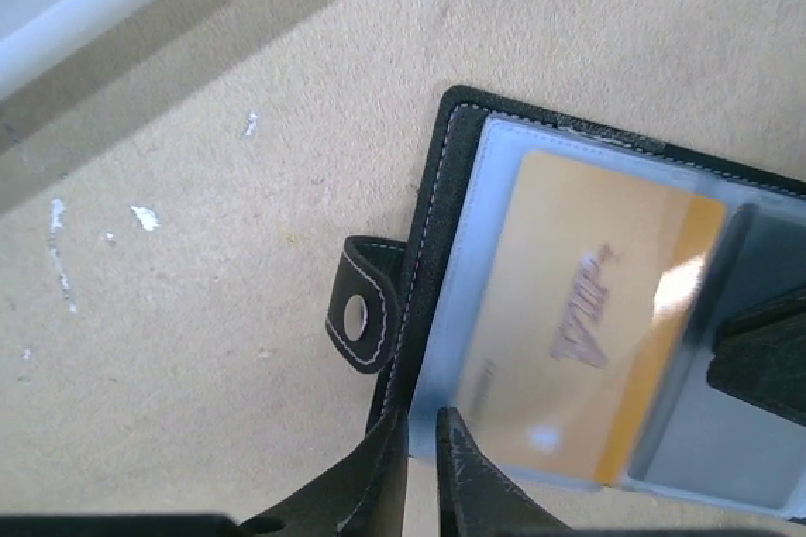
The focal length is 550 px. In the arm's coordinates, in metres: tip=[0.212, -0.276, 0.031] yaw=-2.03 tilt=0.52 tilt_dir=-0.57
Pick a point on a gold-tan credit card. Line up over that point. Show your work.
Gold-tan credit card: pixel (586, 309)
Going straight down, the gripper lands at: (421, 407)
Offset right in the picture: about 0.045 m
Offset up in the picture: about 0.029 m
Picture right, in the arm's axes = (cos(yaw), sin(yaw)) = (cos(-2.03), sin(-2.03)) = (-0.443, -0.896)
Picture up, in the arm's axes = (-sin(yaw), cos(yaw)) = (0.896, -0.443)
Move = offset right * picture right + offset up * picture up = 0.045 * (-0.443, -0.896) + 0.029 * (0.896, -0.443) = (0.006, -0.053) m
Target = tip + move = (0.212, -0.276) + (0.006, -0.053) = (0.218, -0.329) m
Distance to move = sqrt(0.006^2 + (-0.053)^2) = 0.053 m
Already lined up (within 0.02 m)? 0.053 >= 0.02, so no
